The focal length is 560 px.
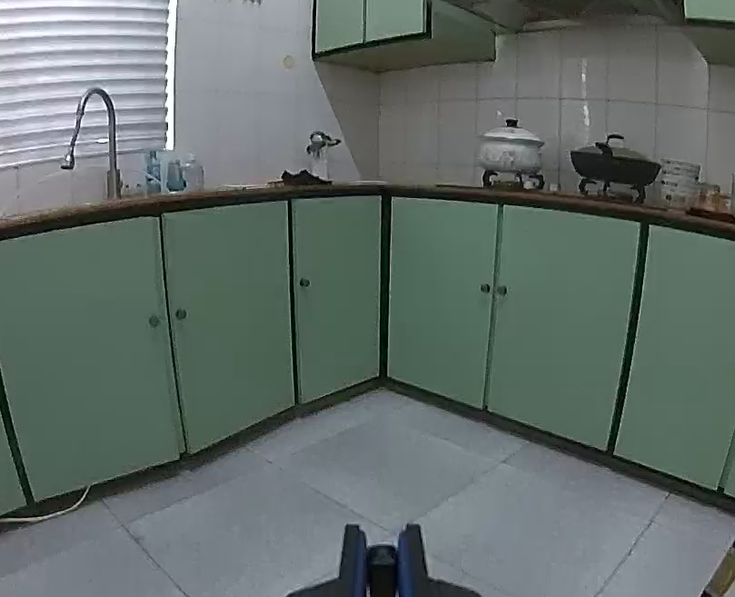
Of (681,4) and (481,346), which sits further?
(481,346)

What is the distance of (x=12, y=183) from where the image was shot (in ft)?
5.099

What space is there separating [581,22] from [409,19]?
662mm

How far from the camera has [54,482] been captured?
4.131ft

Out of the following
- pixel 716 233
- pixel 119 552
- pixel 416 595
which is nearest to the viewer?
pixel 416 595

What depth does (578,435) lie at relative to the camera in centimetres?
160.8

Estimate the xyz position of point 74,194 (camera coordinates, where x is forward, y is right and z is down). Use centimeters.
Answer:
(172.5, -100.1, -40.1)

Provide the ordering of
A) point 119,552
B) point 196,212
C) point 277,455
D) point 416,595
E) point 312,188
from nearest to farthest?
1. point 416,595
2. point 119,552
3. point 196,212
4. point 277,455
5. point 312,188

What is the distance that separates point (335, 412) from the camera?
1.967m

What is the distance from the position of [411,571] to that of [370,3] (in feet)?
7.665

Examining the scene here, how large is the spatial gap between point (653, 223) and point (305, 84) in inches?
63.55

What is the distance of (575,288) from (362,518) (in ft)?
2.904

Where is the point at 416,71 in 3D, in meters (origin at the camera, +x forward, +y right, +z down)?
(2.517, 0.223, -1.097)

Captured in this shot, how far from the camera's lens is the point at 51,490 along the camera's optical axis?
125.5 cm

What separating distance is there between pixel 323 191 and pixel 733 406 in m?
1.393

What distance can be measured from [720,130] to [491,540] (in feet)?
5.130

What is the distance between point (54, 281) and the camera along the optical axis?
121.6 centimetres

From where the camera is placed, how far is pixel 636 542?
1.184m

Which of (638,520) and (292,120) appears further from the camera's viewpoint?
(292,120)

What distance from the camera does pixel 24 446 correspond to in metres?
1.198

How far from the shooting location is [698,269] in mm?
1282

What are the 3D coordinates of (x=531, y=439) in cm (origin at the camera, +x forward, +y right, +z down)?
(174.9, 54.3, 45.4)

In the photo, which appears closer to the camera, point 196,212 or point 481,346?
point 196,212
